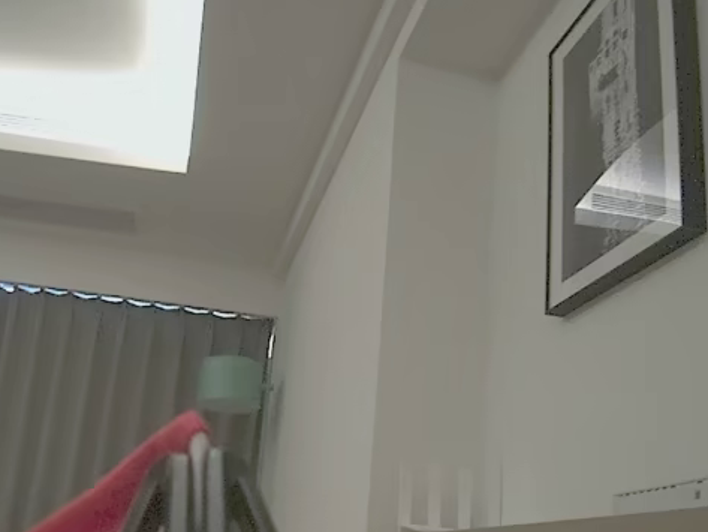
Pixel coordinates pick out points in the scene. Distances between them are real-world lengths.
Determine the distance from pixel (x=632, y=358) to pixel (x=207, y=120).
2.00 m.
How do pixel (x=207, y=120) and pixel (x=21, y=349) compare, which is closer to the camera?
Pixel (x=207, y=120).
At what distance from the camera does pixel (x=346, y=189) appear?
2.69 m.
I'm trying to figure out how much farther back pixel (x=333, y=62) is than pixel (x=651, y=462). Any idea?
1.36 m.
